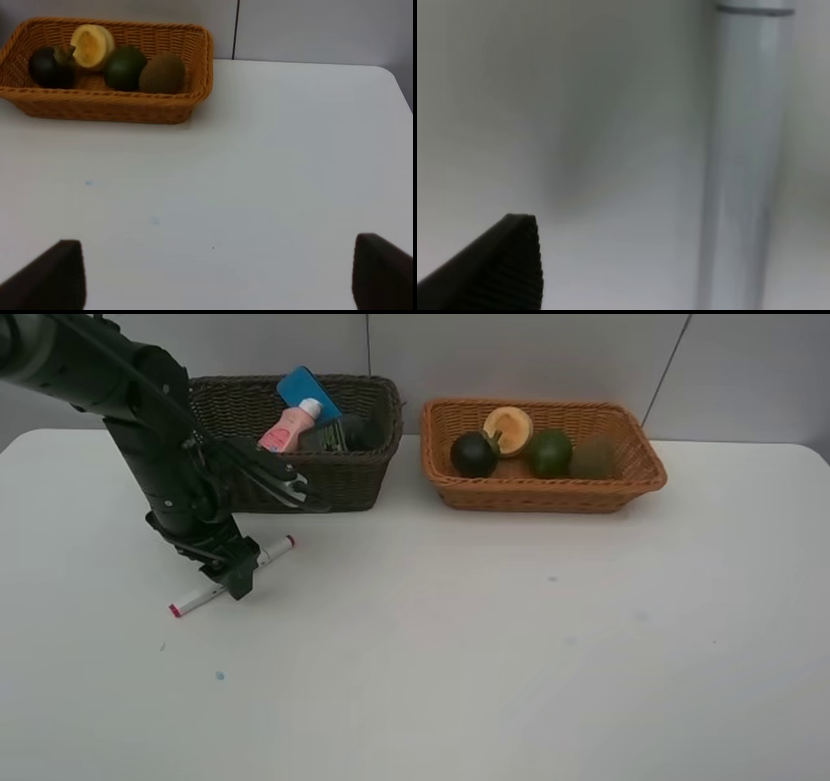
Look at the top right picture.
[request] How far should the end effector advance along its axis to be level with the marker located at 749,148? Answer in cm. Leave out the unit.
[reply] 0.5
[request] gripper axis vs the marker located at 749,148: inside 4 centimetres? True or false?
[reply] true
